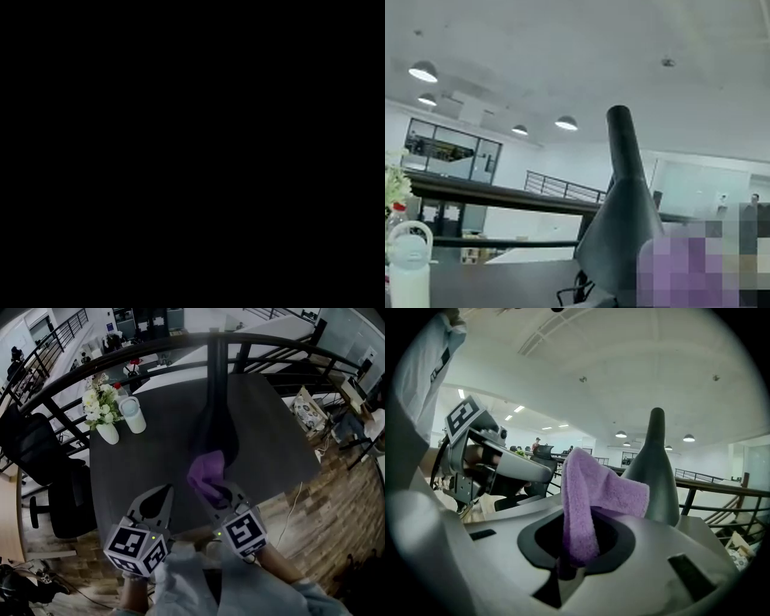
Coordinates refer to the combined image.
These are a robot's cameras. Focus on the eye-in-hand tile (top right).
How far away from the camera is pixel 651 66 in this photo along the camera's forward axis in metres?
3.62

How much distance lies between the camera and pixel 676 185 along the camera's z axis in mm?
4481

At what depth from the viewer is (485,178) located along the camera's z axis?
661.7cm

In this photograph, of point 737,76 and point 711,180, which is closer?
point 737,76

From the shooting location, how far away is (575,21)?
311.1 centimetres

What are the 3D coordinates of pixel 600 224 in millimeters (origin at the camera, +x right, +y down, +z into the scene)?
(24, 75, 216)

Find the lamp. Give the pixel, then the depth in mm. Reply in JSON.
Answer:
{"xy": [621, 202], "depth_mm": 220}

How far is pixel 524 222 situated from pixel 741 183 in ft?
18.94

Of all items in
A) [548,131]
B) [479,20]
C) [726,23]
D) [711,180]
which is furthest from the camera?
[548,131]

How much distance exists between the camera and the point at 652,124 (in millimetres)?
4126

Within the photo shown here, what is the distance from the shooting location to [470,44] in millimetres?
3932

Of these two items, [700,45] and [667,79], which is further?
[667,79]

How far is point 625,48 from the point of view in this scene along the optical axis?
11.095 ft

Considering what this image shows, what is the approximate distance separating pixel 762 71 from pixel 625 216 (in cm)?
382.3

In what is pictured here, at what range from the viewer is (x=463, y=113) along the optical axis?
5.66m

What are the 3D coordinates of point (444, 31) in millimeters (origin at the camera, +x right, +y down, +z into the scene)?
(-2475, -2281, 3522)

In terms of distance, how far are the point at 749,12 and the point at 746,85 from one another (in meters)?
1.50

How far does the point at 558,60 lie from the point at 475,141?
4.12 metres
